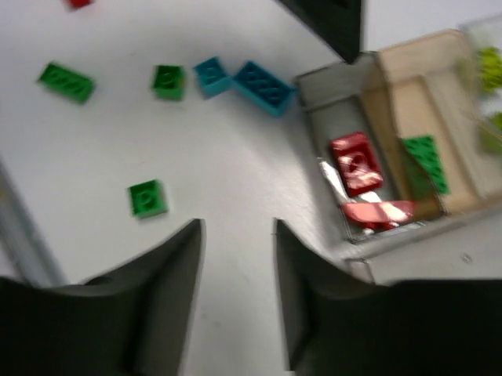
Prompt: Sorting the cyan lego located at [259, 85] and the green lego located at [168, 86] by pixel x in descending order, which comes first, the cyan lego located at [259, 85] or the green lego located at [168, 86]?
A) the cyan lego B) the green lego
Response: A

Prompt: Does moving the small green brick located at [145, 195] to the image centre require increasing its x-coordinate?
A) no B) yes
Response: B

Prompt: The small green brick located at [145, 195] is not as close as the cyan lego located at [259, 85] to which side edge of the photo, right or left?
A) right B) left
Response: A

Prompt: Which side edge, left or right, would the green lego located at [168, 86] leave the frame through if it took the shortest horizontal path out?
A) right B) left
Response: B

